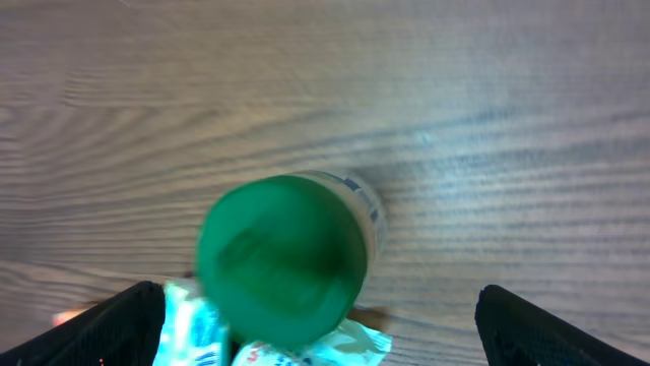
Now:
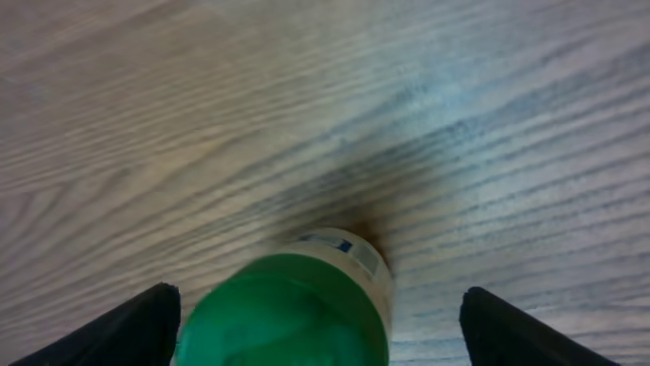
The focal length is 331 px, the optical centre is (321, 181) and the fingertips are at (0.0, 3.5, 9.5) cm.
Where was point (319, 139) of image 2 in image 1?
[401, 133]
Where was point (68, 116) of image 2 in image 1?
[172, 50]
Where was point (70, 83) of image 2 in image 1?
[183, 22]
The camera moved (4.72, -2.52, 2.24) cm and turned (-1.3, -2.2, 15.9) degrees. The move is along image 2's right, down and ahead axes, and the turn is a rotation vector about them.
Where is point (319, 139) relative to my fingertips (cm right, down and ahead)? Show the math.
Same point in image 1: (401, 133)
Lens distortion: small
With the camera's turn undone = (401, 133) rotated by (1.3, 2.2, -15.9) degrees = (397, 103)
Parallax in x = 397 - 319 = 78 px
Pixels from centre = 397 - 321 = 76 px
Depth = (focal length * move right - pixels from centre * move ahead) / parallax = (331 * 4.72 - 76 * 2.24) / 78 = (1562.32 - 170.24) / 78 = 1392.08 / 78 = 17.8 cm
Right of the camera = (x - centre x) * depth / focal length = (319 - 321) * 17.8 / 331 = -0.1 cm
Down from the camera = (y - centre y) * depth / focal length = (139 - 181) * 17.8 / 331 = -2.3 cm
Offset = (right, down, depth) - fingertips = (-0.1, -2.3, 17.8) - (0.0, 3.5, 9.5) = (-0.1, -5.8, 8.3) cm
Would the fingertips close on that exact spot? no
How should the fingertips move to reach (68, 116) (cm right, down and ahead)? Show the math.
Same point in image 1: (172, 50)
Lens distortion: small
With the camera's turn undone = (172, 50) rotated by (1.3, 2.2, -15.9) degrees = (155, 88)
Parallax in x = 155 - 68 = 87 px
Pixels from centre = 155 - 321 = -166 px
Depth = (focal length * move right - pixels from centre * move ahead) / parallax = (331 * 4.72 - (-166) * 2.24) / 87 = (1562.32 - (-371.84)) / 87 = 1934.16 / 87 = 22.2 cm
Right of the camera: about -17.2 cm
Down from the camera: about -4.4 cm
Offset = (right, down, depth) - fingertips = (-17.2, -4.4, 22.2) - (0.0, 3.5, 9.5) = (-17.2, -7.9, 12.7) cm
Would the fingertips close on that exact spot? no
